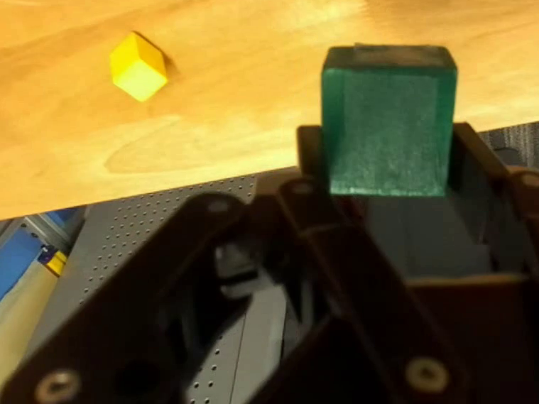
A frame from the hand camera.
Width-wise, the small yellow block located at (138, 68) comes in at 3.6 centimetres.
In camera coordinates, the green block located at (388, 121) has a depth of 14.4 centimetres.
The estimated depth of the small yellow block located at (138, 68) from the camera is 30.0 centimetres.
